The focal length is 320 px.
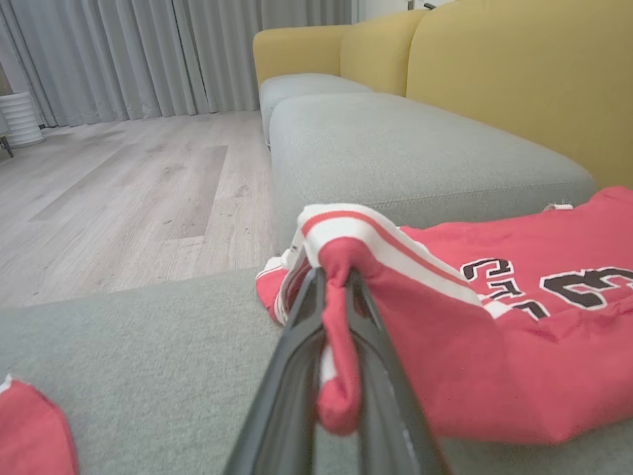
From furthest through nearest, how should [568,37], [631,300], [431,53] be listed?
[431,53] → [568,37] → [631,300]

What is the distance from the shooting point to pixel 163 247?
1049mm

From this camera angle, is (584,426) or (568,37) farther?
(568,37)

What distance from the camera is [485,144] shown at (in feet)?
2.035

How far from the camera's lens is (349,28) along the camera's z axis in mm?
2294

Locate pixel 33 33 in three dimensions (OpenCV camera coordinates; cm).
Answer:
(-232.8, -168.2, 268.8)

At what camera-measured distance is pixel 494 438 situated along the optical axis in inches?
4.62

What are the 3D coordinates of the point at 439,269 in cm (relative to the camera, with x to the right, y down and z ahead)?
(5.4, 1.4, 13.8)

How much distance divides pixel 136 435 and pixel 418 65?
1.447 m

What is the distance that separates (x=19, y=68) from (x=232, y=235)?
3120mm

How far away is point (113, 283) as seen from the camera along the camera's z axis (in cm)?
89.3

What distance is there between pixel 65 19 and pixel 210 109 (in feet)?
4.221

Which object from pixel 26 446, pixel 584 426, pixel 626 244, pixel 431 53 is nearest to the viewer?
pixel 584 426

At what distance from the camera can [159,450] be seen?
0.471 feet

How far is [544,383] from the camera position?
13.9 cm

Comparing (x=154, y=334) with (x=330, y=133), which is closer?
(x=154, y=334)

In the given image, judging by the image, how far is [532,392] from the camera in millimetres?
136

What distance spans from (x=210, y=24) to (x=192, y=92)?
1.949 ft

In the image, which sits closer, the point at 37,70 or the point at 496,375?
the point at 496,375

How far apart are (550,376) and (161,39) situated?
3.578 meters

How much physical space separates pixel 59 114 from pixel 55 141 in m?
0.703

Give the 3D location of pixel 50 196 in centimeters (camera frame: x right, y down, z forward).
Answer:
(-120.9, -18.7, 149.7)

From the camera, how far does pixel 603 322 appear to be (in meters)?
0.172
